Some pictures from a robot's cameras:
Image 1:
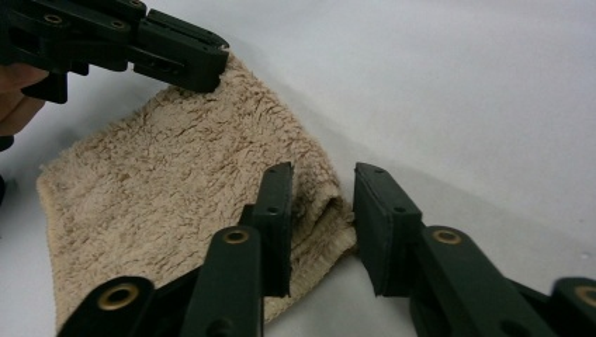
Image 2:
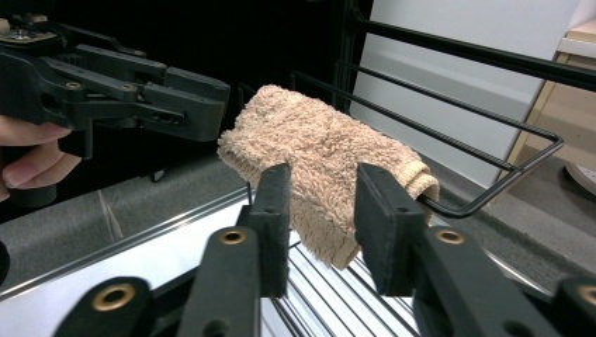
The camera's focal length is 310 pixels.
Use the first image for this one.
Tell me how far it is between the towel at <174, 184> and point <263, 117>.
approximately 4.8 centimetres

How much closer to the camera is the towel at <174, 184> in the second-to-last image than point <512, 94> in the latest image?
102.4 centimetres

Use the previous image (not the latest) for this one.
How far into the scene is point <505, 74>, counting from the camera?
approximately 11.9 centimetres

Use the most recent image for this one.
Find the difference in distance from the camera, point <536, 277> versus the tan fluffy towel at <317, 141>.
approximately 94.4 centimetres

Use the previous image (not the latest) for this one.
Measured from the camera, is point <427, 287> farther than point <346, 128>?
no

